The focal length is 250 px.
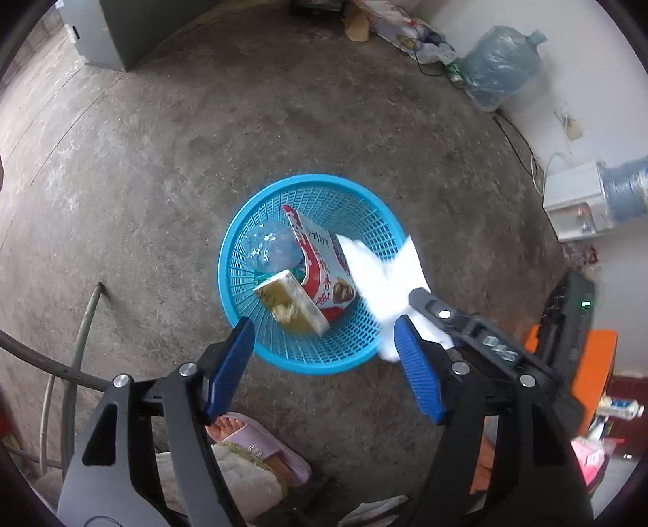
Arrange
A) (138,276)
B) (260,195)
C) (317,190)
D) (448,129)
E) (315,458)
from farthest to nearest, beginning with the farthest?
1. (448,129)
2. (315,458)
3. (138,276)
4. (317,190)
5. (260,195)

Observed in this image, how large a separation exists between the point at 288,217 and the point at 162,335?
1.234 ft

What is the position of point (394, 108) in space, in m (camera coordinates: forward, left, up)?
(0.613, -0.201, 0.438)

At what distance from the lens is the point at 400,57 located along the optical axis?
0.652 m

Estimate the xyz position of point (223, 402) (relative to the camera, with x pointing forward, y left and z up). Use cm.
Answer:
(7.3, 3.7, -5.2)

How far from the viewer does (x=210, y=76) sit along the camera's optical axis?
1.568 feet

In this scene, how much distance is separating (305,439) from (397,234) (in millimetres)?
509

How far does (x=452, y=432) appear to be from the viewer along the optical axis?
4.9 centimetres

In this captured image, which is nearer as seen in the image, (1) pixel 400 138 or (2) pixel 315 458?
(2) pixel 315 458

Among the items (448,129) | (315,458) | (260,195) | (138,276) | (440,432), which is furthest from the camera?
(448,129)

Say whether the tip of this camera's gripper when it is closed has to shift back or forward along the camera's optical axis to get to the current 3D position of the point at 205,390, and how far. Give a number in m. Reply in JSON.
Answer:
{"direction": "back", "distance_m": 0.062}

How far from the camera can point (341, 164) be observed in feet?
1.809

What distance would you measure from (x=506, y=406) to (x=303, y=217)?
0.342 metres

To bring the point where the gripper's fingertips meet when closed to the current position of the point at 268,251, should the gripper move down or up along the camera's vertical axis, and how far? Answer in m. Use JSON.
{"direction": "up", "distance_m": 0.042}

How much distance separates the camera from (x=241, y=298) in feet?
1.037

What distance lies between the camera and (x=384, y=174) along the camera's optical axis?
580 millimetres

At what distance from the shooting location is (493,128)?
75.7cm

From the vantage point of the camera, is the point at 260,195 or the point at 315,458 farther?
the point at 315,458

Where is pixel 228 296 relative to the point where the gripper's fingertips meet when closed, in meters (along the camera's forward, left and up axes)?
(0.142, 0.113, -0.009)

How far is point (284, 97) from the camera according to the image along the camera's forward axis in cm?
52.7

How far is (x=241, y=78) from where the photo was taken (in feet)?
1.642

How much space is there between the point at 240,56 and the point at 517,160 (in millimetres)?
1134

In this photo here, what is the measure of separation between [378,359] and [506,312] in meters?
0.524

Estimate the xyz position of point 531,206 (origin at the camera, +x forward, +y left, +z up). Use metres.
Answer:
(0.786, -0.887, 0.223)

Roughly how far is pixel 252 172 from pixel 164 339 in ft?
1.332

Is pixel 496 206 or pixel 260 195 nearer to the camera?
pixel 260 195

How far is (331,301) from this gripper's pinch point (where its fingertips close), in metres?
0.246
